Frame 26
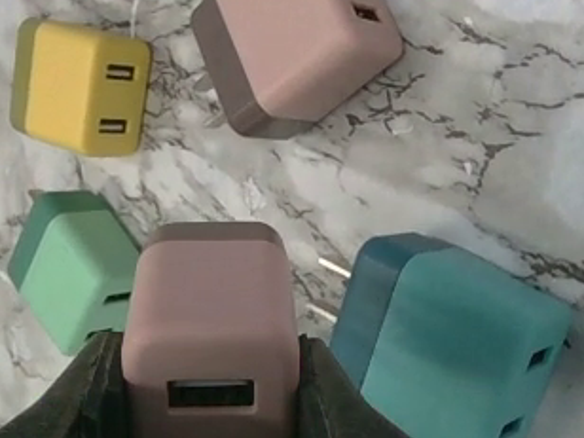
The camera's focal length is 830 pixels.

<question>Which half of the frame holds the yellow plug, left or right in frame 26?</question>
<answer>left</answer>
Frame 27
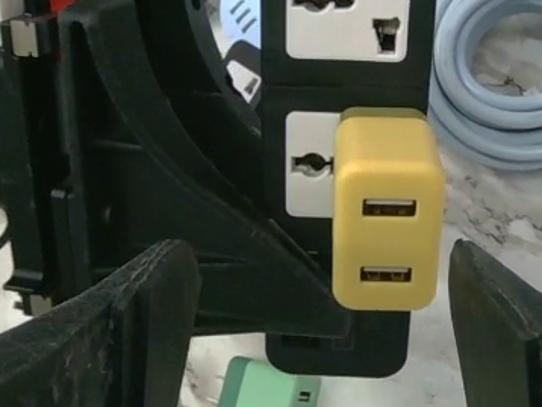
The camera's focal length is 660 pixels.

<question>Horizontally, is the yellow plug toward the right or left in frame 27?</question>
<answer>right</answer>
